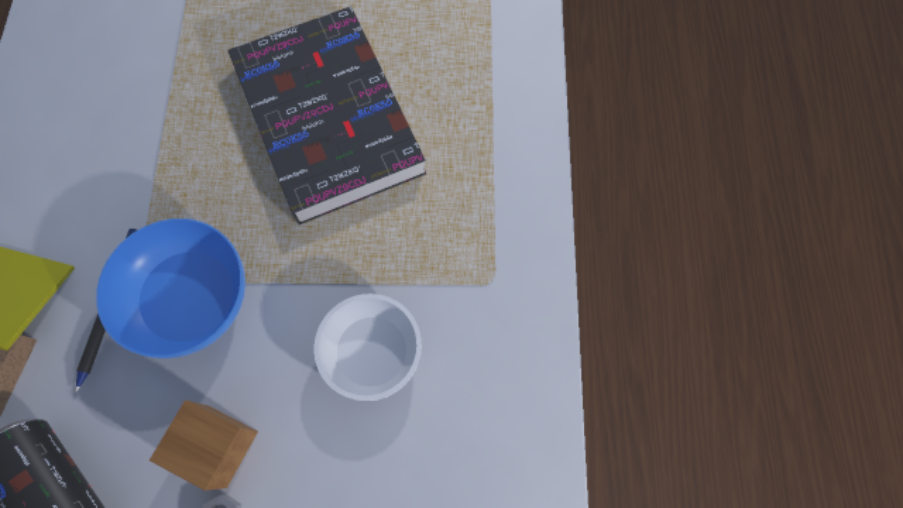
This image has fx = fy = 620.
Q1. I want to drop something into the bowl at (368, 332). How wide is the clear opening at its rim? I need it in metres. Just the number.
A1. 0.078

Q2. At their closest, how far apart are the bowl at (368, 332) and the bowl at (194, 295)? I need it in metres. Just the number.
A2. 0.067

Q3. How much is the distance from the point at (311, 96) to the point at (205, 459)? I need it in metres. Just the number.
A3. 0.322

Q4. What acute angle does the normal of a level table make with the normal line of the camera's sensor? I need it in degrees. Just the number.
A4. 19

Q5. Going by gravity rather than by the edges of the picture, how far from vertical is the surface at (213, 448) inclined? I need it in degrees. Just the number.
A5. 90

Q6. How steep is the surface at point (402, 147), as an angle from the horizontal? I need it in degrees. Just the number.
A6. 0

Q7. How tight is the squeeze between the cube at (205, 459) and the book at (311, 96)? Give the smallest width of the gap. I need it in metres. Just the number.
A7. 0.170

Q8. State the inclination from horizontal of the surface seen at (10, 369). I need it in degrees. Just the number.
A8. 90

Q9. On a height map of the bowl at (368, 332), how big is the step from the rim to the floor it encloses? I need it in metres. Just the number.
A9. 0.025

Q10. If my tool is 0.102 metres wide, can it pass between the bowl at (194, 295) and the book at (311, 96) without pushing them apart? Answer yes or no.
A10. No.

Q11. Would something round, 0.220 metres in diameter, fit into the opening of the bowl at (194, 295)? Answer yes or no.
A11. No.

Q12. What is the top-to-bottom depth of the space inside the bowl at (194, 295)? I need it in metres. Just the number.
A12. 0.033

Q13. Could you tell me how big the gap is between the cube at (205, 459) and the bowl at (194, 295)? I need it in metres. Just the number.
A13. 0.037

